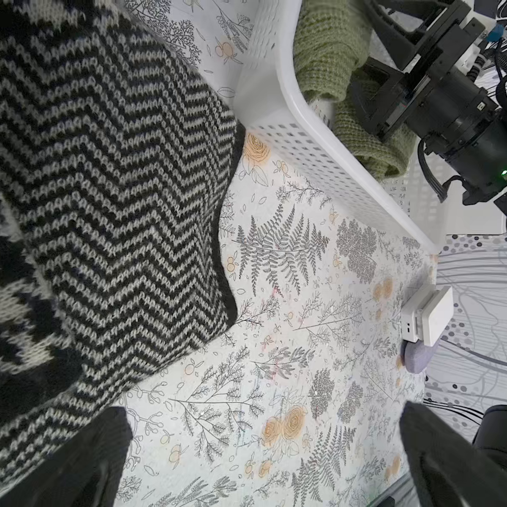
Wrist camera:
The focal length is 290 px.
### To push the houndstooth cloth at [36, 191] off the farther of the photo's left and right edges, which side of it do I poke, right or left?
left

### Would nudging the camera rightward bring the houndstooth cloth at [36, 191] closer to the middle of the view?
no

